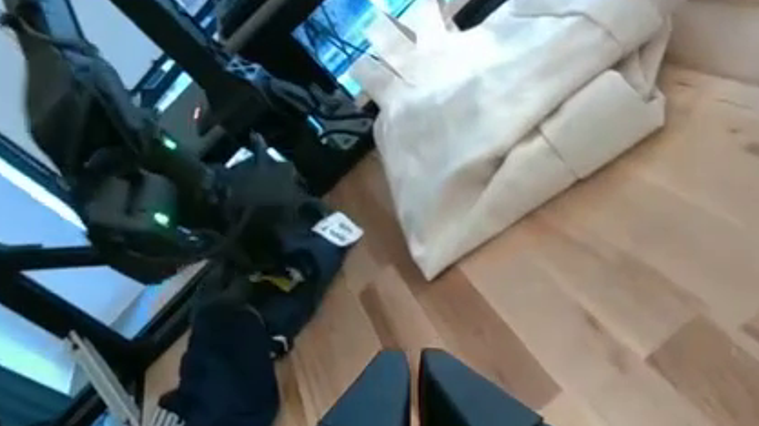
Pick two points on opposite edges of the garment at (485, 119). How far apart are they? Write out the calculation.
True size ~ 24.6 cm
Edges: (381, 157), (660, 56)
Size in pixels = sqrt((660 - 381)**2 + (157 - 56)**2) = 297 px
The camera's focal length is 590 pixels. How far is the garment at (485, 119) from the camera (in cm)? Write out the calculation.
Depth = focal length * true size / size in pixels = 590 * 24.6 / 297 = 48.9 cm
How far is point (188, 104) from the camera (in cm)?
115.4
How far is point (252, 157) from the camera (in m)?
0.556
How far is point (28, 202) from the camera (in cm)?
289.8
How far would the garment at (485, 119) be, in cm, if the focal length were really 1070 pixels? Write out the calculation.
Depth = focal length * true size / size in pixels = 1070 * 24.6 / 297 = 88.6 cm
